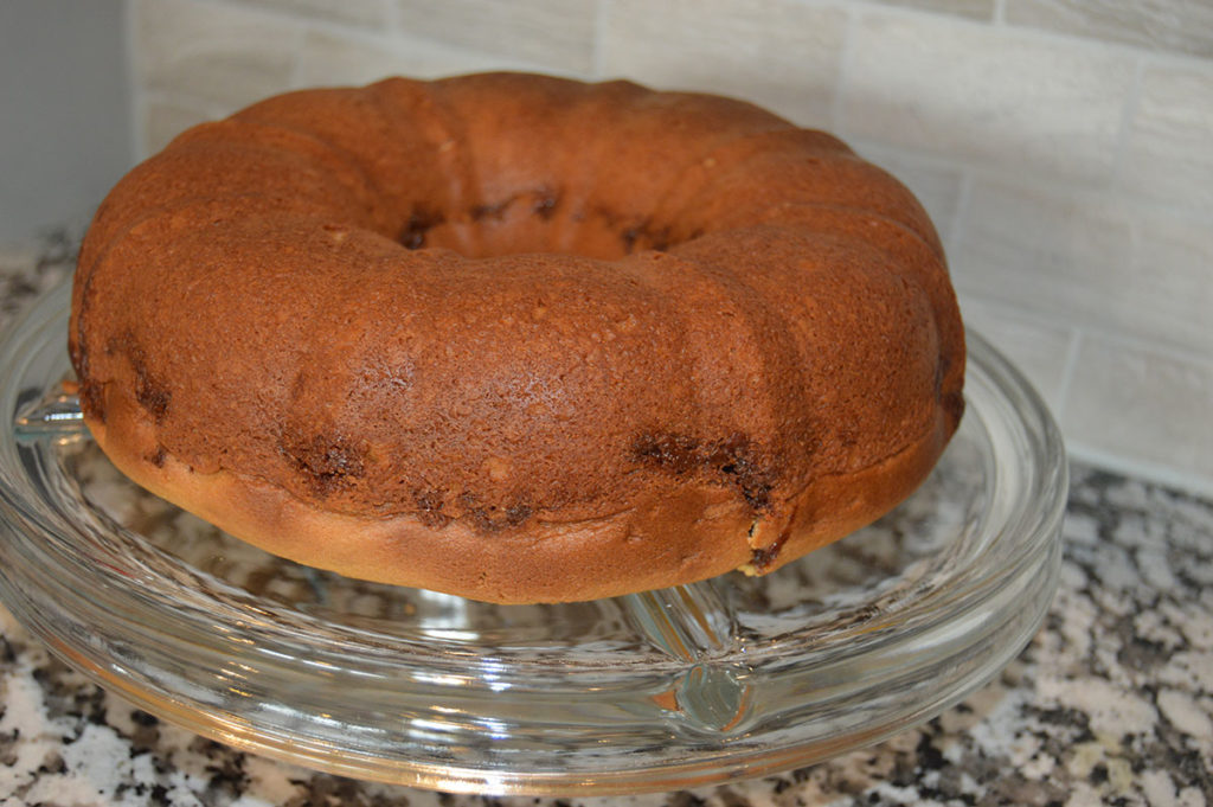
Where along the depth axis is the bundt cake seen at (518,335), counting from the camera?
57.6cm
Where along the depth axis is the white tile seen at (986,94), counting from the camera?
77.4cm
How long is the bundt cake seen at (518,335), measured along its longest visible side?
26.7cm
